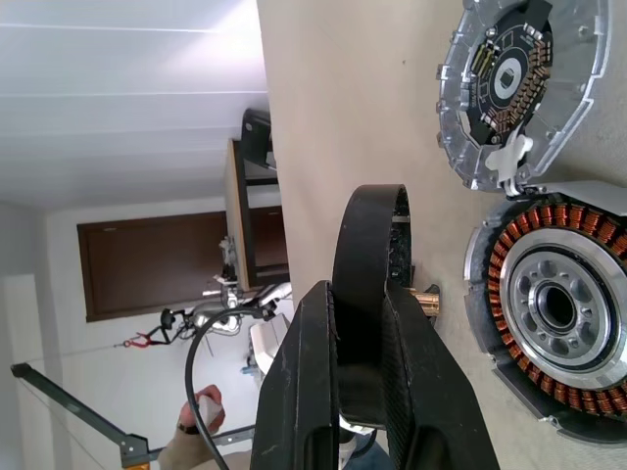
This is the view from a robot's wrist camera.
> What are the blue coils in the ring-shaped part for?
The coils in the ring-shaped part are copper-orange, not blue, and they look like motor windings.
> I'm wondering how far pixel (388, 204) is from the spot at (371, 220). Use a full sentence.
The actual distance between the spot at (371, 220) and pixel (388, 204) is close to 0.8 cm.
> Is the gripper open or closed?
The gripper looks closed around a black curved part.
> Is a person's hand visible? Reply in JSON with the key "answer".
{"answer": "yes"}
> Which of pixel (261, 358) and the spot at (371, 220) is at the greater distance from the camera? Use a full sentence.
Seen from the camera, of pixel (261, 358) and the spot at (371, 220) the further one is pixel (261, 358).
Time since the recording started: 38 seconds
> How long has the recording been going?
The recording has been going for 38 seconds.
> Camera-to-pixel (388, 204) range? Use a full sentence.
Measured from the camera, pixel (388, 204) is 10.2 cm away.
